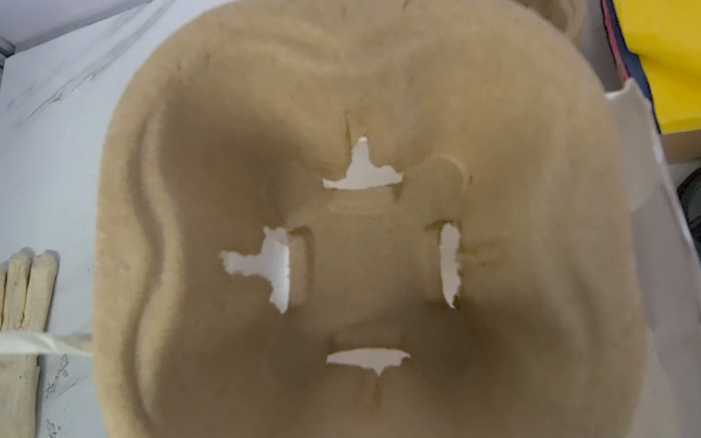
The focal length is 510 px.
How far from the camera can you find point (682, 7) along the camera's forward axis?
34.5 centimetres

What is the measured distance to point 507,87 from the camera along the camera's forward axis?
10.6cm

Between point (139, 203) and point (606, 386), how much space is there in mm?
94

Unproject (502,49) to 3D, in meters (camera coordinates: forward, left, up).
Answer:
(0.103, -0.031, 0.032)

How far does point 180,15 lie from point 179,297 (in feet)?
1.91

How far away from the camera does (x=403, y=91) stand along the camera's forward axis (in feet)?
0.38

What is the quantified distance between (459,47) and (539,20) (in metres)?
0.02

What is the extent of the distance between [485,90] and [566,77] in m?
0.02

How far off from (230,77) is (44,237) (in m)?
0.59

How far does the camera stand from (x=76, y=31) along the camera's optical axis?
682 millimetres

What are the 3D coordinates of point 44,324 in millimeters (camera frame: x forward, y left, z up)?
(563, 334, -109)

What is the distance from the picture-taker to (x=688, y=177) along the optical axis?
0.34 m

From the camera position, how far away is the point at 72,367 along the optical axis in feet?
1.75

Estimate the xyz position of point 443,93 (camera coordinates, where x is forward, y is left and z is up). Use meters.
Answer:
(0.114, -0.021, 0.026)

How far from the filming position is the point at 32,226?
2.022 ft

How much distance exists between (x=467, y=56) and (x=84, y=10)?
0.75 meters

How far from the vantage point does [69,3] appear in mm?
689

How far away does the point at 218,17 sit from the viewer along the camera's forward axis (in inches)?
4.29
